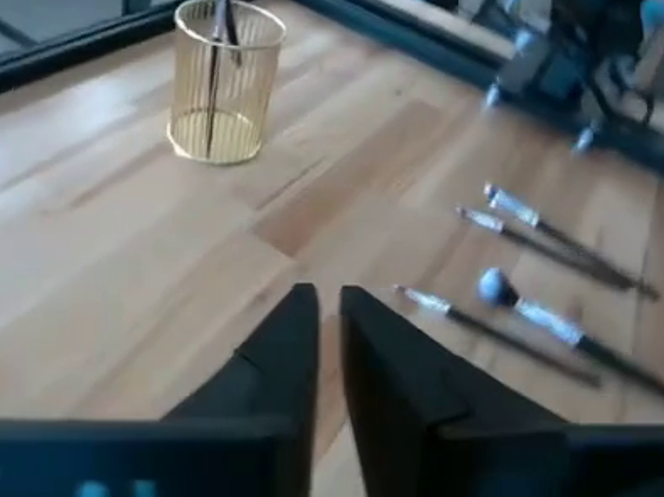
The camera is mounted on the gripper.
how much further forward from the fingertips to the cup @ 219,12 31.5 centimetres
need to line up on the cup @ 219,12, how much each way left by 5.9 centimetres and up by 6.1 centimetres
